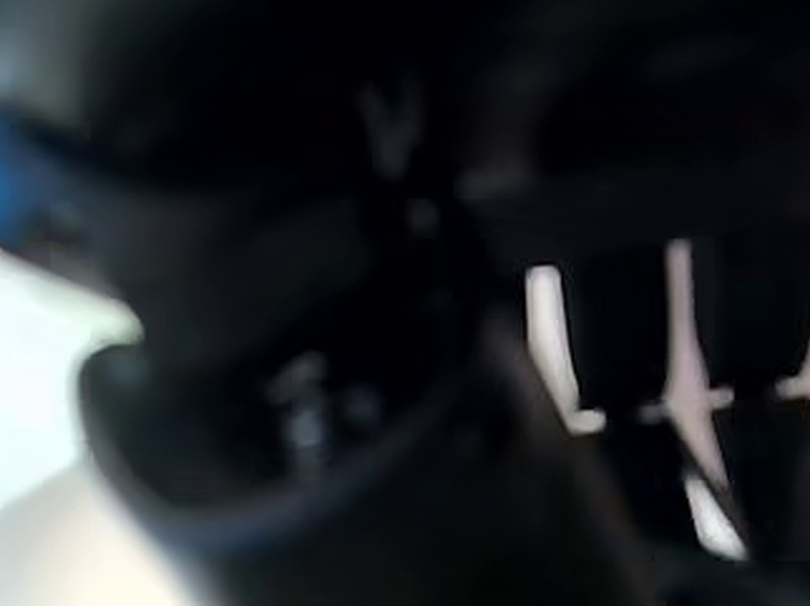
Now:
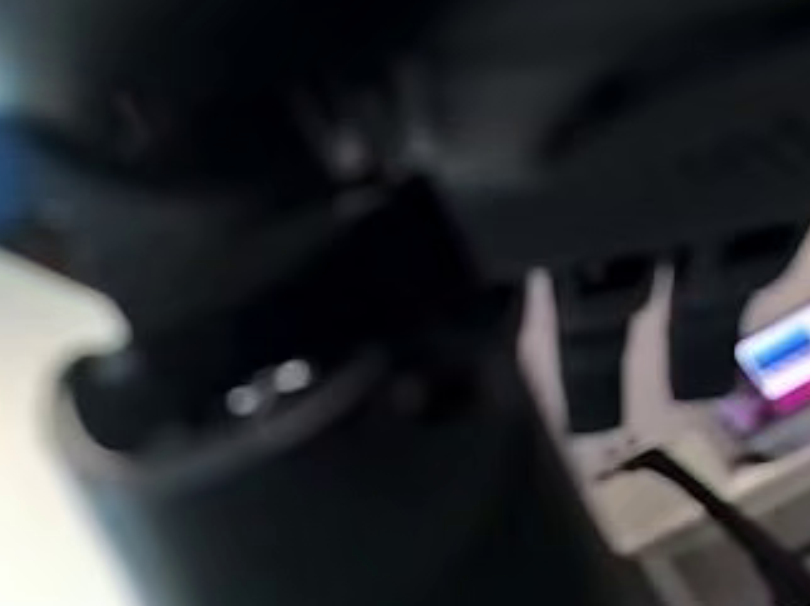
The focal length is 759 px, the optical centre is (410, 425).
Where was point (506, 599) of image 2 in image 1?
on the gripper
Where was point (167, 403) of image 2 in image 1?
on the gripper
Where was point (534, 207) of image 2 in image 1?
on the gripper
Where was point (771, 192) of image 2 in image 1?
on the gripper
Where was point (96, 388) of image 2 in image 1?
on the gripper
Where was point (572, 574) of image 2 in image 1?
on the gripper
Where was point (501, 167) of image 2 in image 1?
on the gripper
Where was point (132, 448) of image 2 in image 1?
on the gripper
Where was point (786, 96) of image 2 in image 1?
on the gripper
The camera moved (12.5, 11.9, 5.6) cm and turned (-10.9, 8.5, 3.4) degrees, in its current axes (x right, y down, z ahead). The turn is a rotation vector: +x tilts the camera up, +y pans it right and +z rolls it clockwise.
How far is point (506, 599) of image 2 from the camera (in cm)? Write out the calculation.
Match in image 1: it moves with the camera, so can't triangulate
Estimated depth ≈ 7.2 cm
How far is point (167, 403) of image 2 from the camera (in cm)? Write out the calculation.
Match in image 1: it moves with the camera, so can't triangulate
Estimated depth ≈ 6.3 cm
